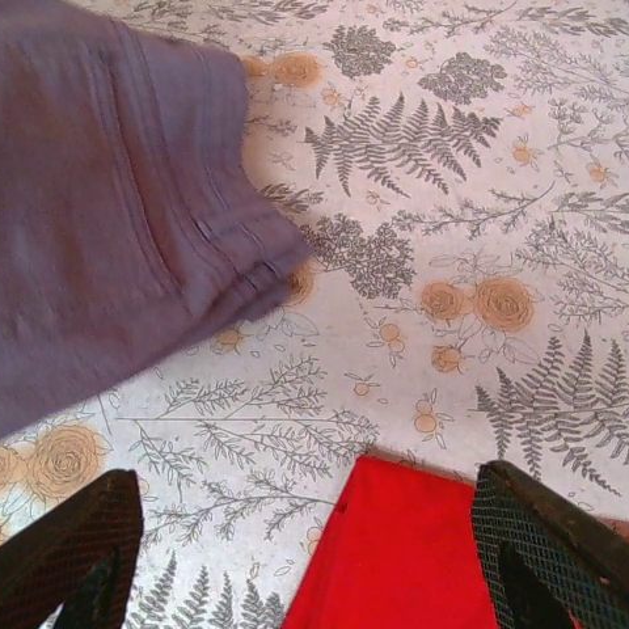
- How far is the red cloth at pixel x=393, y=564 displaced vertically from the end effector's aim, in the end effector frame, in inches? Number only. Count up as positive.
= -6.2
- What move do the gripper fingers need, in their own frame, to reach the floral cloth at pixel x=493, y=169, in inches? Number only. Count right and up and forward as positive.
= [+5.6, +0.0, +12.6]
- what sideways move puts the gripper in line with the red cloth at pixel x=393, y=564, in inches? Number only. Use signs: + is right.
= +1.8
- How far forward along the tool axis does the red cloth at pixel x=393, y=564 sit relative to the gripper's fingertips, in inches? Number only.
= 4.1
